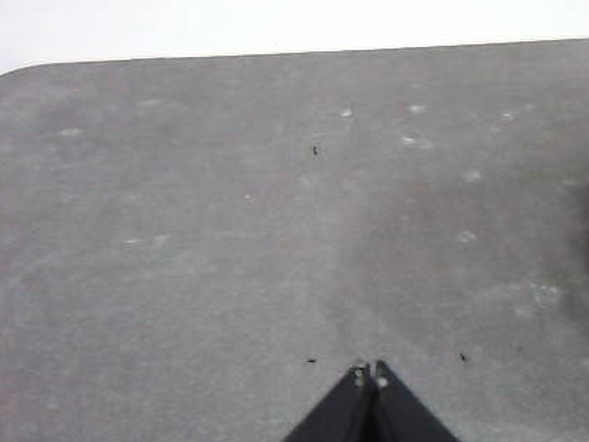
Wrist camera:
Input: hey which is further back, the point at (29, 69) or the point at (96, 278)
Output: the point at (29, 69)
Input: camera to the point at (318, 157) distance pls
Output: approx. 51.9cm
Input: Which is the more distant of the point at (193, 87) and the point at (187, 331)?
Output: the point at (193, 87)
